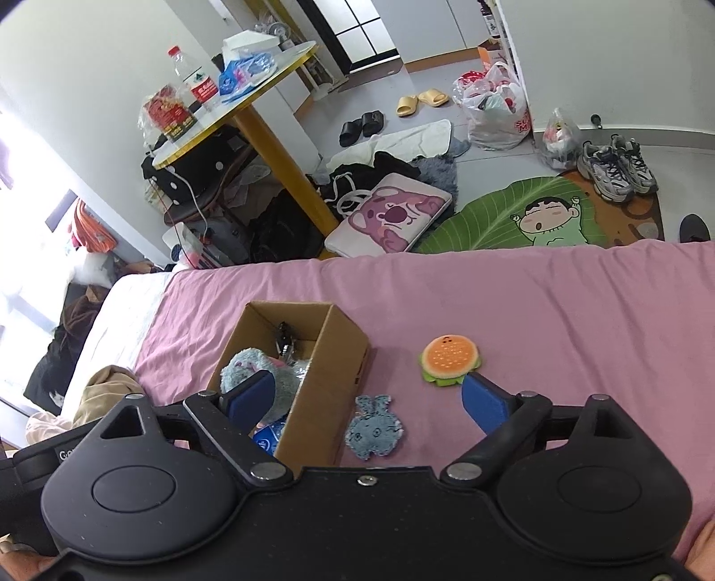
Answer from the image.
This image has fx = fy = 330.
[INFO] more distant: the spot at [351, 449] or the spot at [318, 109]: The spot at [318, 109].
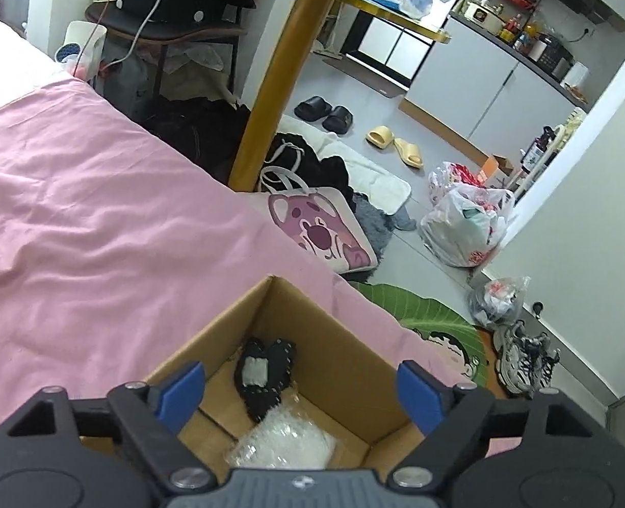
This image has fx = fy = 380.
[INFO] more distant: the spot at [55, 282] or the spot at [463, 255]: The spot at [463, 255].
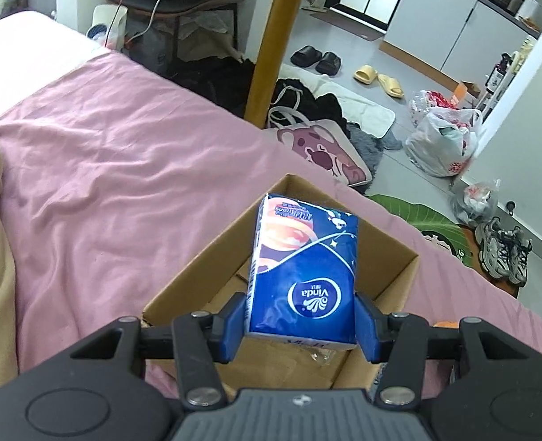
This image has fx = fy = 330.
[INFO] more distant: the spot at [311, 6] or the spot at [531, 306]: The spot at [311, 6].
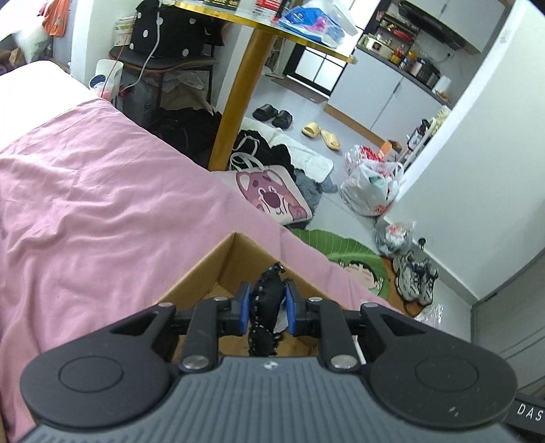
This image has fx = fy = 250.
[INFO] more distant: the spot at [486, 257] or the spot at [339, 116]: The spot at [339, 116].
